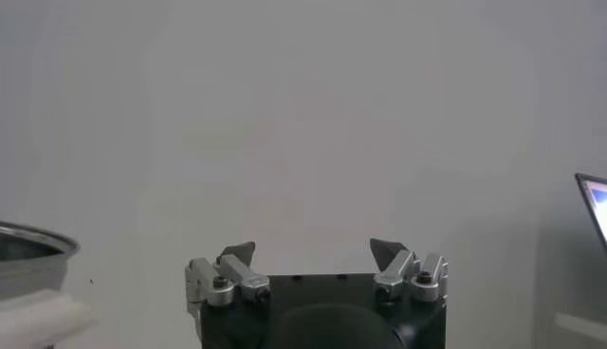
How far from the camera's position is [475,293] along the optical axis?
55.1 centimetres

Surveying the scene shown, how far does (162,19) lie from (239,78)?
0.591 ft

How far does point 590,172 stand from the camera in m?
0.624

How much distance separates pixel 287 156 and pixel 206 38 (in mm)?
265

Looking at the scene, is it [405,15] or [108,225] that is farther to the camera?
[405,15]

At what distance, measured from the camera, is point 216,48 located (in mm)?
567

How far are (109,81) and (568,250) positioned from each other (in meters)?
0.899

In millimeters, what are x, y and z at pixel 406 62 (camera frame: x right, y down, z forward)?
(195, -228, 602)

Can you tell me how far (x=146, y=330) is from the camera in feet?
1.586

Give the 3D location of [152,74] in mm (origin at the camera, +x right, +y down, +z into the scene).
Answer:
(-272, -187, 550)

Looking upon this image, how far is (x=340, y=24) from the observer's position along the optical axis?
0.597 metres

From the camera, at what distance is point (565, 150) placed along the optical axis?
621 millimetres

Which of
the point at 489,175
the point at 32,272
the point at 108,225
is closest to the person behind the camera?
the point at 32,272

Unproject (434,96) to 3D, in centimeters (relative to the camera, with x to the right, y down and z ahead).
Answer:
(24.8, -16.1, 59.9)

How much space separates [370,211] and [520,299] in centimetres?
31.8

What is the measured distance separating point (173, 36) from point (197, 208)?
0.316 m

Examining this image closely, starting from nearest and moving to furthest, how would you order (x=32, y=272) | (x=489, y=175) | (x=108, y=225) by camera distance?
1. (x=32, y=272)
2. (x=108, y=225)
3. (x=489, y=175)

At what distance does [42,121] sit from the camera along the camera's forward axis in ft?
1.722

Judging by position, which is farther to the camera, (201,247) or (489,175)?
(489,175)

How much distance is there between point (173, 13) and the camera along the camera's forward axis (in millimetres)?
570

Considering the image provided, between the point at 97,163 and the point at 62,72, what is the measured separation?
6.99 inches

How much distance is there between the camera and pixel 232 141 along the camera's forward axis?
545 mm

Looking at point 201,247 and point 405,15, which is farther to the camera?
point 405,15
